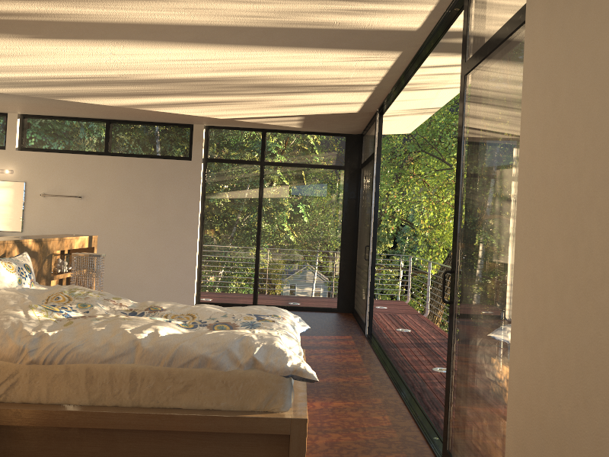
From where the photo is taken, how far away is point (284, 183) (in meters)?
9.33

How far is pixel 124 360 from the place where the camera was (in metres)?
3.35

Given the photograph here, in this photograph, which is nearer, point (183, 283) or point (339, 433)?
point (339, 433)

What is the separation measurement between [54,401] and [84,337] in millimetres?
328

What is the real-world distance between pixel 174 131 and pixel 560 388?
26.3ft

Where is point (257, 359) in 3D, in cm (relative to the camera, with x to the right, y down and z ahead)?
(-23, 64, 334)

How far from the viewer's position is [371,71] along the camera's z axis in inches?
211

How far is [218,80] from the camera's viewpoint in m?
5.15

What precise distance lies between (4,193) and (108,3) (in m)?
6.67

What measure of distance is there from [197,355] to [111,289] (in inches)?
245

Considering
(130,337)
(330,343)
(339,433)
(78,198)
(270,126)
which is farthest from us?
(78,198)

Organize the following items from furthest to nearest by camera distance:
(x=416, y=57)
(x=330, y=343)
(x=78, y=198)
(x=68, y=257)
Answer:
(x=78, y=198) → (x=330, y=343) → (x=68, y=257) → (x=416, y=57)

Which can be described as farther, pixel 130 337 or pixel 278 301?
pixel 278 301

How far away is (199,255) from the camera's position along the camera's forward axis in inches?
367

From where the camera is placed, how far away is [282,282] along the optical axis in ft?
30.6

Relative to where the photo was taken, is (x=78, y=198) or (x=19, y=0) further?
(x=78, y=198)

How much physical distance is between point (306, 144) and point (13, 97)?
15.0 ft

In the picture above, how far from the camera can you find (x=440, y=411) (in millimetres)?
4416

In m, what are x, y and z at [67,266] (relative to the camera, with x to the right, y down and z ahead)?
(-2.13, 0.34, 6.21)

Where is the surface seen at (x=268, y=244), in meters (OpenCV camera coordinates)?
(-0.50, 0.21, 9.34)

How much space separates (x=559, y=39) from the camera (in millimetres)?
1995

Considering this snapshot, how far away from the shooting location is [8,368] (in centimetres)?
331

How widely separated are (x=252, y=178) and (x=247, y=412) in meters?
6.25
